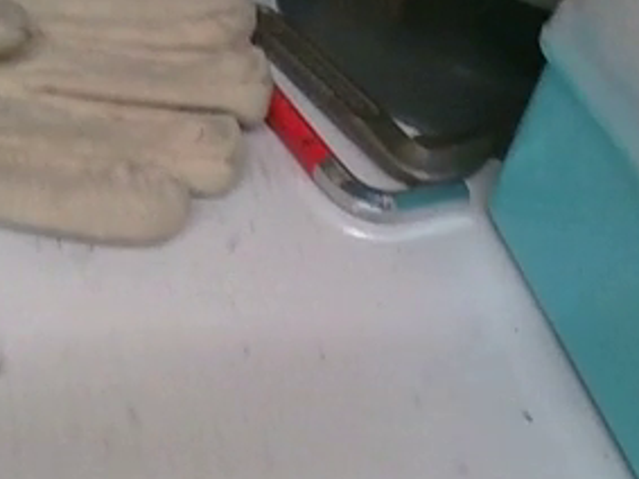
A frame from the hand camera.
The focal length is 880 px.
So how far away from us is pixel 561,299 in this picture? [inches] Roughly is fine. Roughly 11 inches.
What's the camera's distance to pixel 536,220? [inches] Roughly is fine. Roughly 12 inches.
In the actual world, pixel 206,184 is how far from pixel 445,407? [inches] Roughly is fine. Roughly 4 inches.
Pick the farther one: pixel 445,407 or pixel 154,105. Pixel 154,105.
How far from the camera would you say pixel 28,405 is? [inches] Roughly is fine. Roughly 9 inches.
